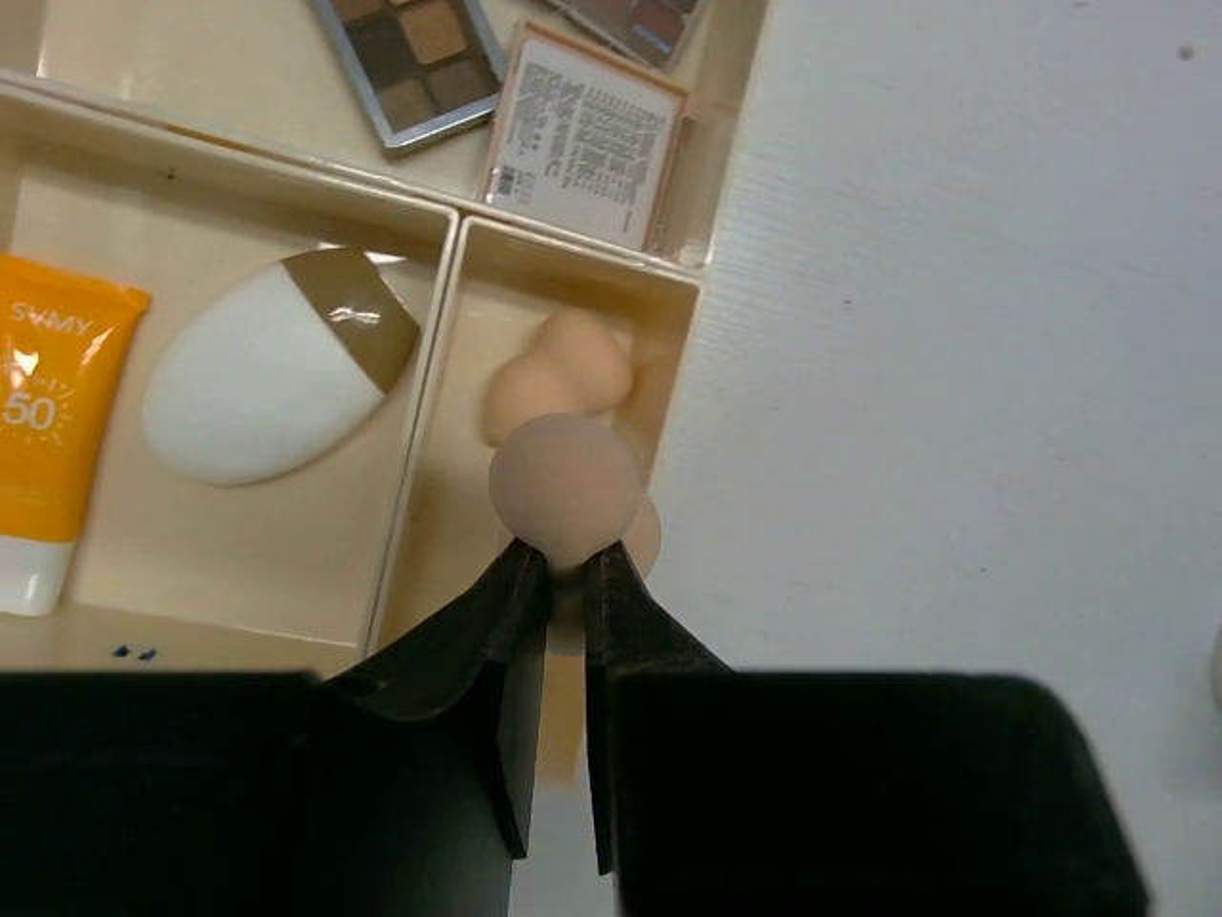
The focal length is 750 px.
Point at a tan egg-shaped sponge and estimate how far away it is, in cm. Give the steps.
Position in the image: (562, 476)
Edges: (513, 432), (619, 538)
Size in pixels = √((619 - 513)² + (538 - 432)²) = 150 px
True size ≈ 2.6 cm
Distance = focal length · true size / size in pixels = 750 · 2.6 / 150 = 13.0 cm
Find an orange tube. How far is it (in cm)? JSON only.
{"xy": [65, 323], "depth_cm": 24.5}
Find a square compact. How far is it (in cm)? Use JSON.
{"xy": [422, 62], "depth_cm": 25.6}
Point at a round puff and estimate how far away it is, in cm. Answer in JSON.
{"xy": [527, 390], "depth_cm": 26.1}
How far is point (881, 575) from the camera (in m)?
0.33
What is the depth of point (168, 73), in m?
0.25
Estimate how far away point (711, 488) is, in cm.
31.0
